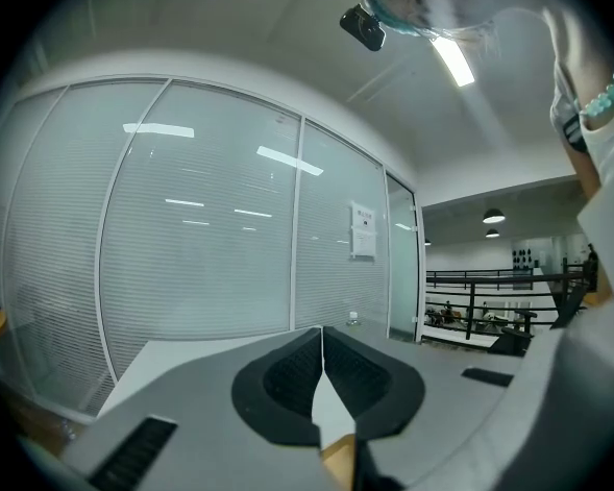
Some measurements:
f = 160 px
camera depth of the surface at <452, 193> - 162.3 cm
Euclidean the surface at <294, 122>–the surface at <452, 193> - 222.1 cm
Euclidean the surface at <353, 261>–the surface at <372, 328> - 69.6 cm
